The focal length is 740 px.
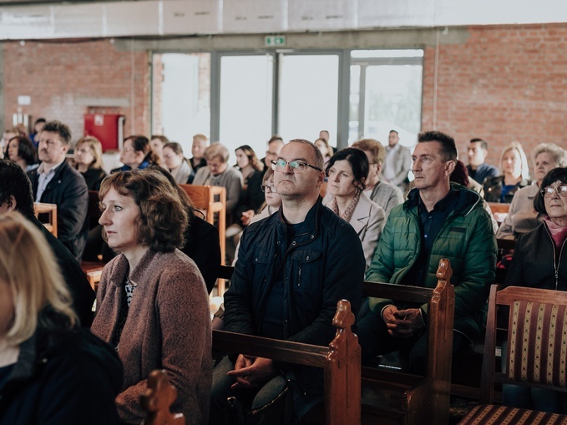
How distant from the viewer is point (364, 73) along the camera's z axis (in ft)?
34.3

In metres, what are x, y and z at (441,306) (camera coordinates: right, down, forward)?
(0.63, 0.37, 2.94)

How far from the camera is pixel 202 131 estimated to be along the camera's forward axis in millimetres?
11918

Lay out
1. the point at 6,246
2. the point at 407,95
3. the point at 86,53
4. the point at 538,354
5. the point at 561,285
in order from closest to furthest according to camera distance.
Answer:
the point at 6,246 → the point at 538,354 → the point at 561,285 → the point at 407,95 → the point at 86,53

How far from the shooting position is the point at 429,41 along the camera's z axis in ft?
32.4

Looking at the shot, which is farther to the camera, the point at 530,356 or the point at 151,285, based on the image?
the point at 530,356

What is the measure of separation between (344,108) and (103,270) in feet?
27.7

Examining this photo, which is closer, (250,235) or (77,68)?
(250,235)

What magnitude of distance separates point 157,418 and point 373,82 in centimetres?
927

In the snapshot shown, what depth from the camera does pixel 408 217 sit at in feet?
12.0

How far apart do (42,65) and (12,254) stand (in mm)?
12337

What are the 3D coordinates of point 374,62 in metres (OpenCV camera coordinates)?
(1.27, -2.10, 10.34)

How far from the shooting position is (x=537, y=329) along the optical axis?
108 inches

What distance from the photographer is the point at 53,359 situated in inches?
55.3

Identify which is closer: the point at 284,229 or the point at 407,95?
the point at 284,229

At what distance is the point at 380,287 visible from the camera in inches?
124

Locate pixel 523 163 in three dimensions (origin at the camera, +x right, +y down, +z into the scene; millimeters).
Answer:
(2337, -479, 7178)

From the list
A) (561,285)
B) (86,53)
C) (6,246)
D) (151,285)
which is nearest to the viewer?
(6,246)

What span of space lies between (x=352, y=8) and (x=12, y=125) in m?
6.65

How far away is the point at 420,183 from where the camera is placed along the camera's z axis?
12.0 ft

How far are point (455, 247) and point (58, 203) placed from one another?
2876 millimetres

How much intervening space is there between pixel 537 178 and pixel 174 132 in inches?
298

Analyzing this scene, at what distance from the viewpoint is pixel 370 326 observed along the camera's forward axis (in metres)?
3.45
